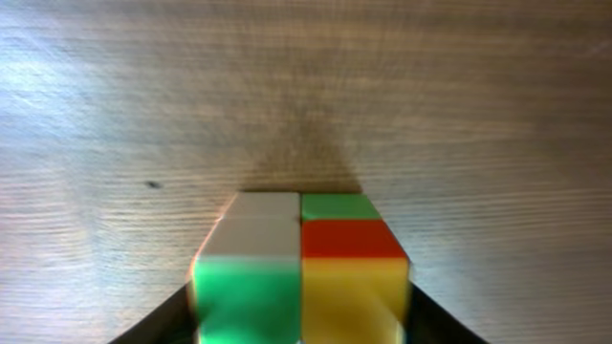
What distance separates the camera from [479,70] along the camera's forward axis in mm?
112

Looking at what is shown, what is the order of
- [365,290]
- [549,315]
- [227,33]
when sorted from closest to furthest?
[365,290]
[227,33]
[549,315]

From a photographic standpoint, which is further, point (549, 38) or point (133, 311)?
point (133, 311)

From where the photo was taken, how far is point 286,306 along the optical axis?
0.07 m

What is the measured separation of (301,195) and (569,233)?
119 millimetres

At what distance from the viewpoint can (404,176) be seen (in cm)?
12.1

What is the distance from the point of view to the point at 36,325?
13.1 centimetres

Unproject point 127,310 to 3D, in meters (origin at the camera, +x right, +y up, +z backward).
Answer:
(-0.075, -0.060, -0.131)

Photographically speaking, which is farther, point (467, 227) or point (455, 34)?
point (467, 227)

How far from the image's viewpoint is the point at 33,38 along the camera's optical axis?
0.10 metres

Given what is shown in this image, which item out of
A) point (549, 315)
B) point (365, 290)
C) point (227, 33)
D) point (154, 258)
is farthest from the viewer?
point (549, 315)

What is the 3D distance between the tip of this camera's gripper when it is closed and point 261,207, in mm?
28

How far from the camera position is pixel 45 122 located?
0.11 meters

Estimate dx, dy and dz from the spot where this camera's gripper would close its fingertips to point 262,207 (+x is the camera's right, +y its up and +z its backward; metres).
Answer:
(-0.013, 0.023, -0.009)

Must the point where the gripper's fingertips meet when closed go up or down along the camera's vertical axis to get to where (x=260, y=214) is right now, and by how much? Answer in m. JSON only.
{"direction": "up", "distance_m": 0.021}

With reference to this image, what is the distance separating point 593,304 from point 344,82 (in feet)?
0.52

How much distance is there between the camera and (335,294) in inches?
2.80

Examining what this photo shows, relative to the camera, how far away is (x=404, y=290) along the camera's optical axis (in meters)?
0.07

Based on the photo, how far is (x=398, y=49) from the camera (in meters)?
0.11

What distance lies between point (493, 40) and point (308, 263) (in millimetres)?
102

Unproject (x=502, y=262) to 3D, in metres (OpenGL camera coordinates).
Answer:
(0.088, -0.040, -0.135)

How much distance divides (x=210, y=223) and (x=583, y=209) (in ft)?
0.51

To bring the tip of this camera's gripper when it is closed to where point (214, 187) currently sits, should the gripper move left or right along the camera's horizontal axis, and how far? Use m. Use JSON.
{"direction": "left", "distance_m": 0.034}

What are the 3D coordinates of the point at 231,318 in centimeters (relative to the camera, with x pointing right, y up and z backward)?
(-1.7, -3.5, -7.2)

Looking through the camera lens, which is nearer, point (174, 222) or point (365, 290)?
point (365, 290)

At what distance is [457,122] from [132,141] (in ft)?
0.40

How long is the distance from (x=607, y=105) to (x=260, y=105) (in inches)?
5.20
